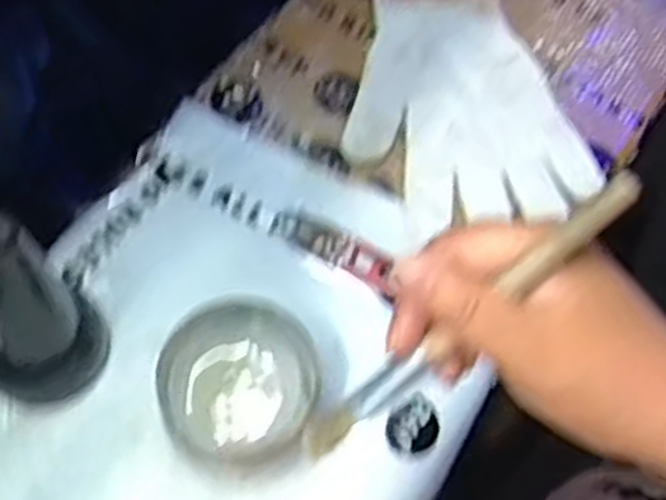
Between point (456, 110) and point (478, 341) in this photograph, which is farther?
point (456, 110)

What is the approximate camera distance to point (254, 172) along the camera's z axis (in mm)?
582

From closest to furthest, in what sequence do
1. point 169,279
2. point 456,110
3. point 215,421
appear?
point 215,421 < point 169,279 < point 456,110

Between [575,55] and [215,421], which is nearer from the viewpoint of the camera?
[215,421]

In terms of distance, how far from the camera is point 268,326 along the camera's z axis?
489 mm

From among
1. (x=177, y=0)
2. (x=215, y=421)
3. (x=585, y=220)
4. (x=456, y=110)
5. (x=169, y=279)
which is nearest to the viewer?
(x=585, y=220)

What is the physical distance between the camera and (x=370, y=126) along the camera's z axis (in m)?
0.600

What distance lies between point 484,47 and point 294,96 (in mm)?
133

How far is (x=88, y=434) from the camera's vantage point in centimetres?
50.2

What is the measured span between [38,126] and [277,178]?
0.164 m

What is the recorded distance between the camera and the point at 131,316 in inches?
20.96

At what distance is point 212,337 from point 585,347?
0.220 m

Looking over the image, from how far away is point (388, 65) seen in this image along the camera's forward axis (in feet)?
2.045

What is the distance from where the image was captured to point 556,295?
1.085ft

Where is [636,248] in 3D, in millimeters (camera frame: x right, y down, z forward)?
(266, -1, 831)

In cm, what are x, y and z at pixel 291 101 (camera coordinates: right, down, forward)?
(-2.7, -9.6, 61.1)

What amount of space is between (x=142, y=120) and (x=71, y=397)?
254 millimetres

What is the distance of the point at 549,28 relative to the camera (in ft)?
2.178

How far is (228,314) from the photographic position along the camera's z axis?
49.3 cm

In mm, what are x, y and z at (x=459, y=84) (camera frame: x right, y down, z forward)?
(82, -108, 617)

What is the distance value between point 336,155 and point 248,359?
0.162m

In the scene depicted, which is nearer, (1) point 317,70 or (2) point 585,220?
(2) point 585,220

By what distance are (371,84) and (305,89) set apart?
0.043 m
